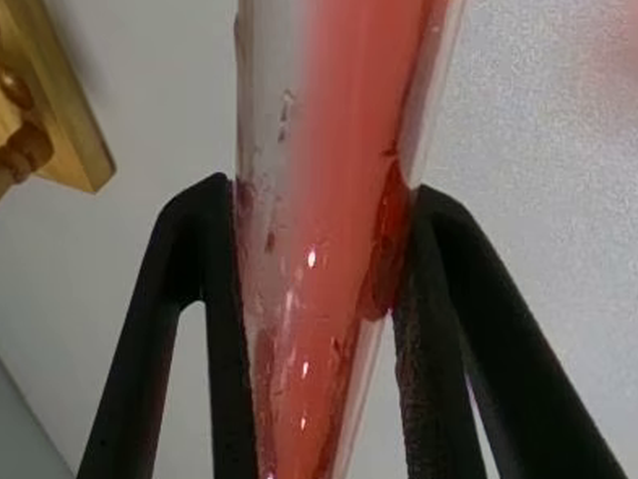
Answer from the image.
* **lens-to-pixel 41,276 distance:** 50 centimetres
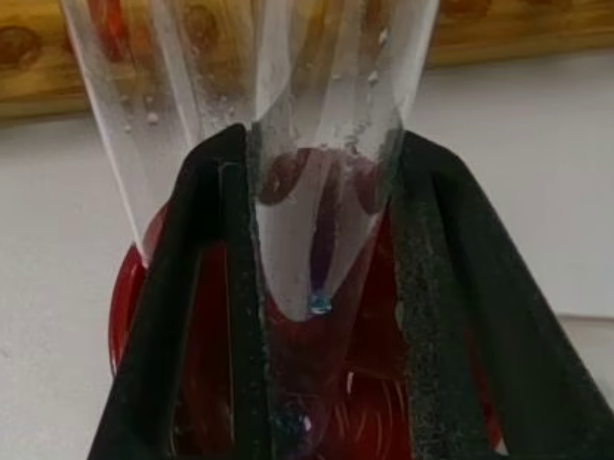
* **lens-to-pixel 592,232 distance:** 31 centimetres
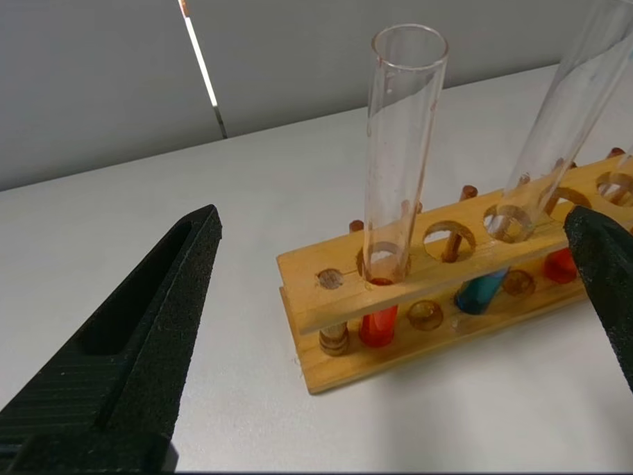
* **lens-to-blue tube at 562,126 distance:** 14 centimetres
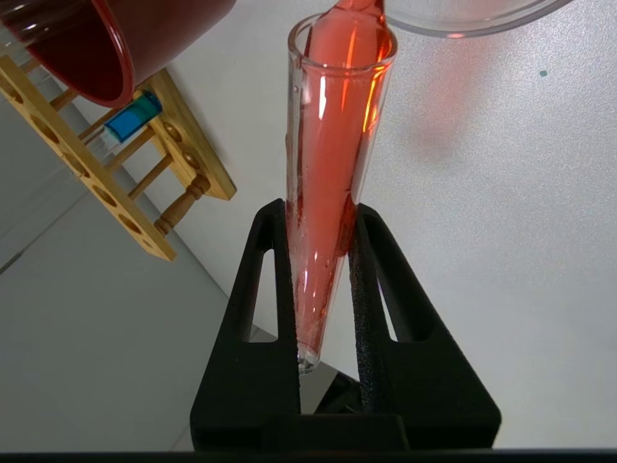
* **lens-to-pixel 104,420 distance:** 57 centimetres
